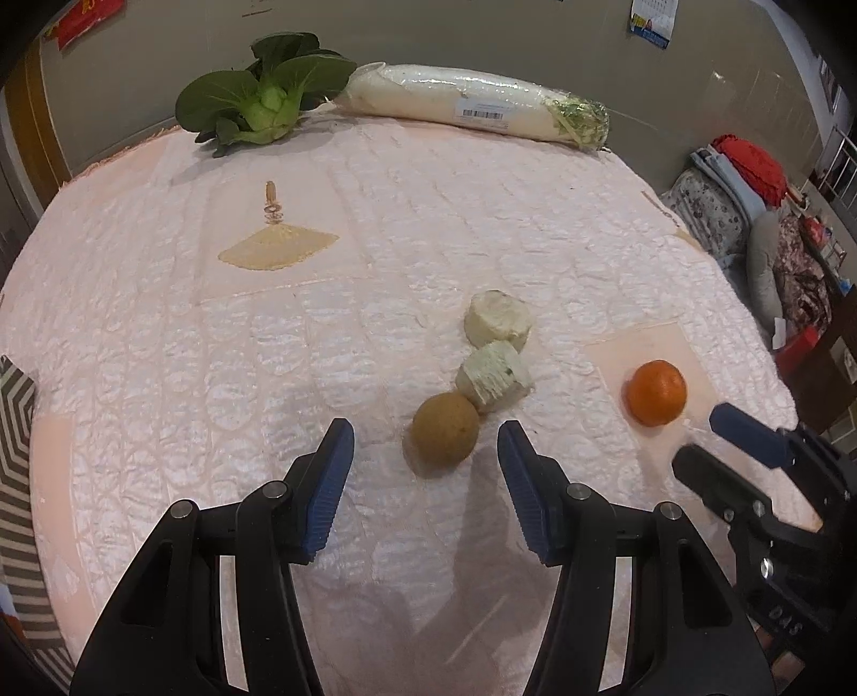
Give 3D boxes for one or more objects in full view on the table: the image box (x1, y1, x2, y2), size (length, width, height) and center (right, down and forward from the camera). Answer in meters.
brown round fruit: [411, 392, 479, 466], [0.024, 0.023, 0.022], [0.005, 0.033, 0.123] m
wrapped white radish: [455, 341, 533, 413], [0.025, 0.023, 0.025], [0.025, 0.016, 0.134] m

